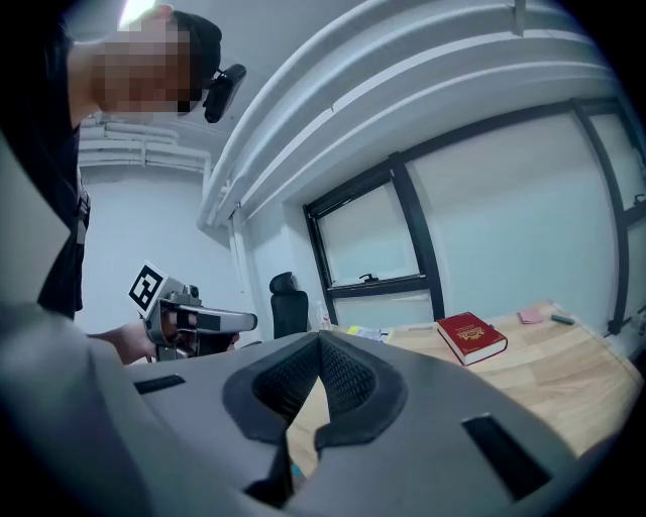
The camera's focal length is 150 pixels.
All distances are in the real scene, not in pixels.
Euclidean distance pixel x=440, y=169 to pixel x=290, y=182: 1.2 meters
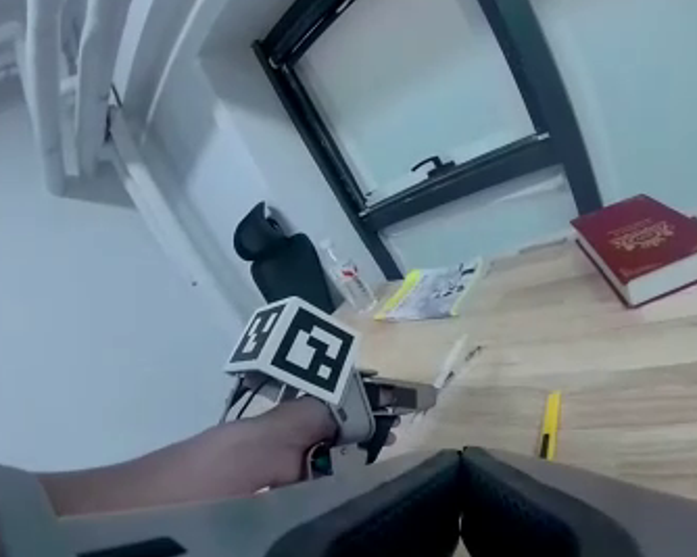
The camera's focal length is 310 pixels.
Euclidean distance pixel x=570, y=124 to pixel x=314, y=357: 0.9 meters
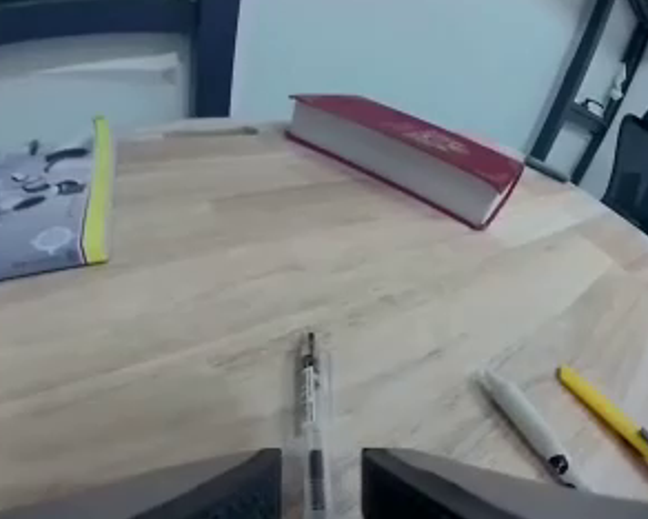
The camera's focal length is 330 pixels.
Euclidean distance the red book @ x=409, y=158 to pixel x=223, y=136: 0.2 meters
